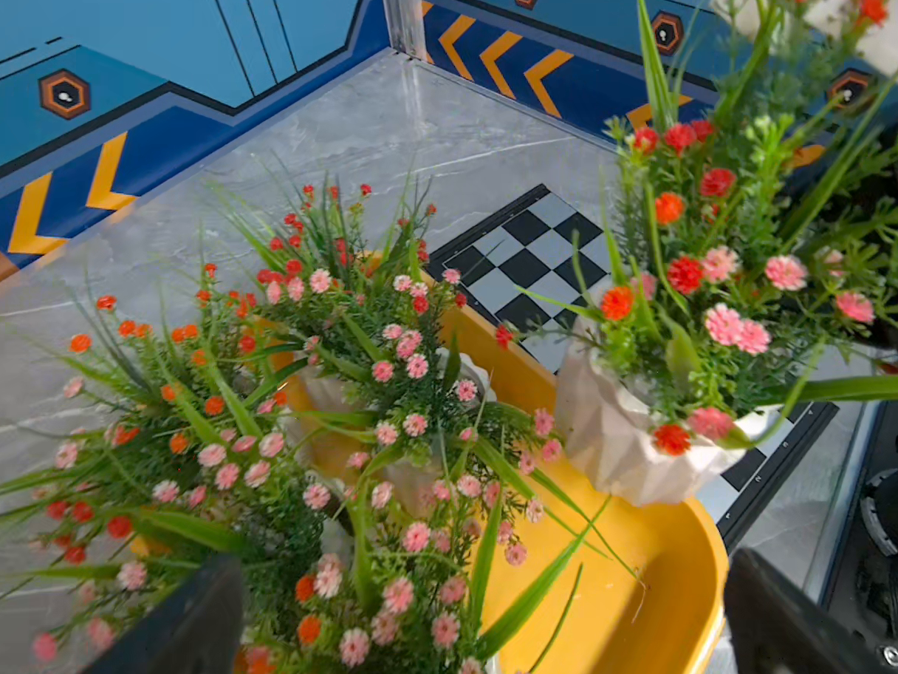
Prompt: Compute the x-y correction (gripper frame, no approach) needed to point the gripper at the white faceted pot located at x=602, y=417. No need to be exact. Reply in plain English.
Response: To center the white faceted pot located at x=602, y=417 on the tool axis, the gripper moves 5 cm right and 5 cm down.

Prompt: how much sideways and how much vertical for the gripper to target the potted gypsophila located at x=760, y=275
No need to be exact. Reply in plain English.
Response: The in-plane displacement between the gripper axis and the potted gypsophila located at x=760, y=275 amounts to 8 cm right and 3 cm up.

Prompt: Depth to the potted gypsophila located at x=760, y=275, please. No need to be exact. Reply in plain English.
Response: Looking through the camera, the potted gypsophila located at x=760, y=275 is about 15 cm away.

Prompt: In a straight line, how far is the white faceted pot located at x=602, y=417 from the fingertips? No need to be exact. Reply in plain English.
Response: From the end effector fingertips to the white faceted pot located at x=602, y=417 it is 12 cm.

